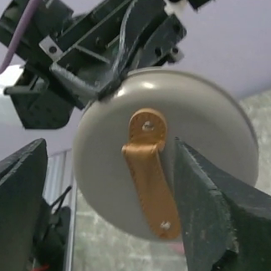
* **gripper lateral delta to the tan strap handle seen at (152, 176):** right by 23 millimetres
